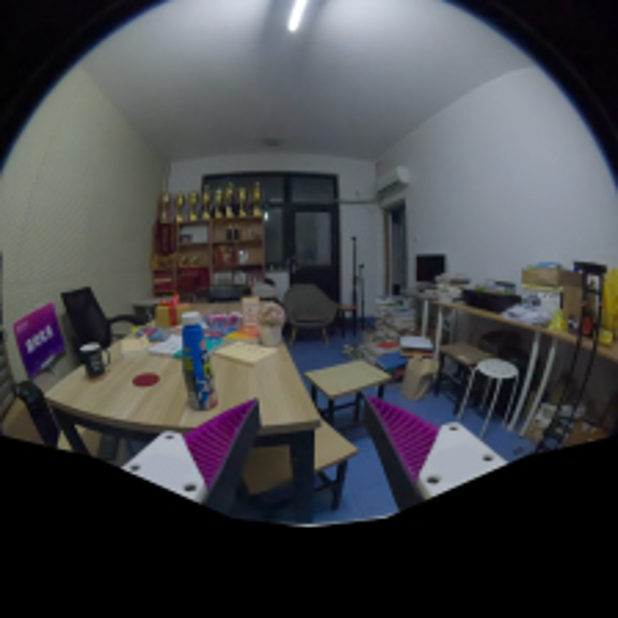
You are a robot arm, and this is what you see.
- Pixel (349, 166): more than 9 m from the lens or not? Reply YES or NO.
- NO
- What is the depth value of the wooden table at (153, 393), in m?
- 0.51 m
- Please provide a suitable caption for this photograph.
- A fisheye view of a cluttered room with furniture and a shelf of trophies, seen from above a two-fingered gripper.
- So how far away from us is the blue bottle at (197, 362) in this picture, in m?
- 0.45 m
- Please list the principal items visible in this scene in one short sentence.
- The scene contains tables, stools, chairs, a blue bottle, a dark mug, papers, stacked books, a shelf with trophies, a monitor and an air conditioner.
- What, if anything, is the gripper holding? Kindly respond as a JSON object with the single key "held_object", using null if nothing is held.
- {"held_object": null}
